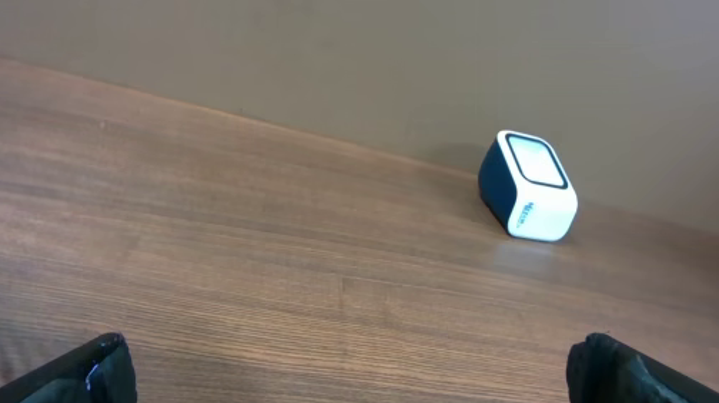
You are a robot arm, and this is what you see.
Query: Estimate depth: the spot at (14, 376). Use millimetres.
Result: 245mm
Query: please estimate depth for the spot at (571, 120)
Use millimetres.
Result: 643mm
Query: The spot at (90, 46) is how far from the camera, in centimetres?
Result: 54.9cm
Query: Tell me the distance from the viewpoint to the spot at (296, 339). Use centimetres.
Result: 32.4cm
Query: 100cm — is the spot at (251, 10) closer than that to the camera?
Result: Yes
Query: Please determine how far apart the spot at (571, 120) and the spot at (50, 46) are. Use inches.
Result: 26.7in
